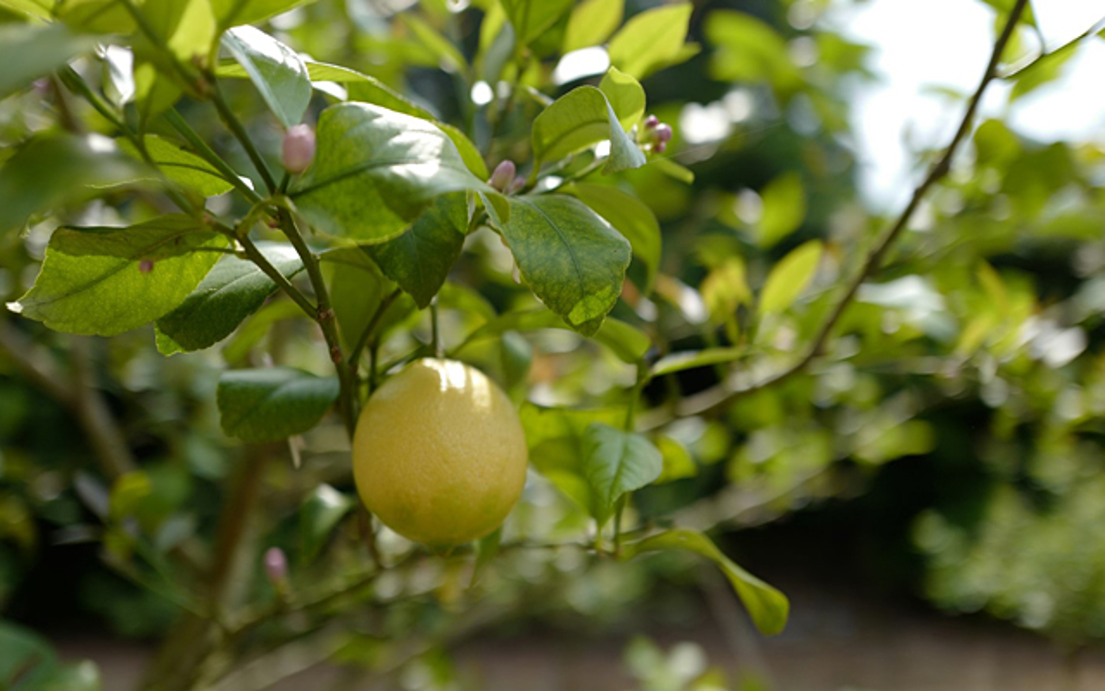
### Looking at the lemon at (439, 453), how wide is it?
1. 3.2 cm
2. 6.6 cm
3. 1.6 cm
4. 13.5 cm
2.

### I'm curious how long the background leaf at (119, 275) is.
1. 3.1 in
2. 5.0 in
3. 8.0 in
1.

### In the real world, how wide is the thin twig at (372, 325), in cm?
0.3 cm

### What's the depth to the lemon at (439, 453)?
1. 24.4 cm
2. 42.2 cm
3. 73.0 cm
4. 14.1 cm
2.

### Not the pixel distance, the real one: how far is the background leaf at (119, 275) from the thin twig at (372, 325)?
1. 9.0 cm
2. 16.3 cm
1.

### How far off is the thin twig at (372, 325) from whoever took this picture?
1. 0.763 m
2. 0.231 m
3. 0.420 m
3.

